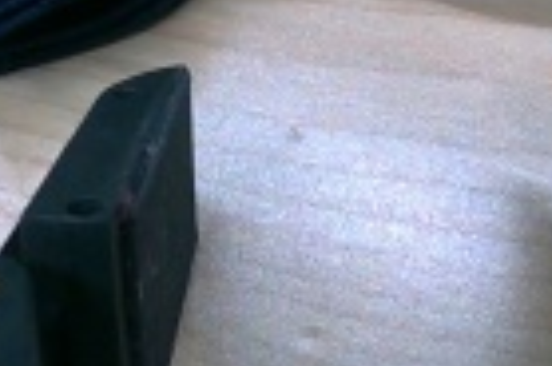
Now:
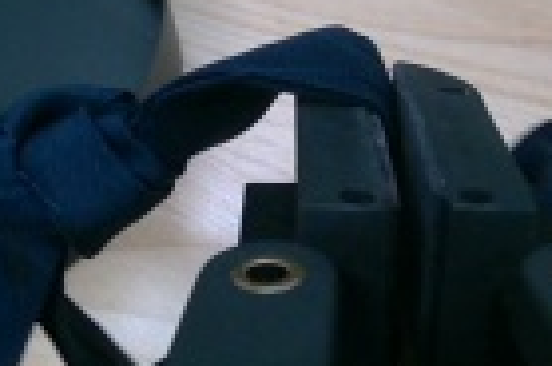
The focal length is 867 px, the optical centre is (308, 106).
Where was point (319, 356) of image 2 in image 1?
on the gripper
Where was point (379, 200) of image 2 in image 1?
on the gripper
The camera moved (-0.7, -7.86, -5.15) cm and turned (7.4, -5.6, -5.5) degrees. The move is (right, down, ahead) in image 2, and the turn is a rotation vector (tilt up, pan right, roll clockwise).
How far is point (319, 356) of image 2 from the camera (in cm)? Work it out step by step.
Same point in image 1: it moves with the camera, so can't triangulate
Depth by eye ≈ 6.3 cm
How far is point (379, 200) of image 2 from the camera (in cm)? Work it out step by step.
Same point in image 1: it moves with the camera, so can't triangulate
Depth by eye ≈ 8.1 cm
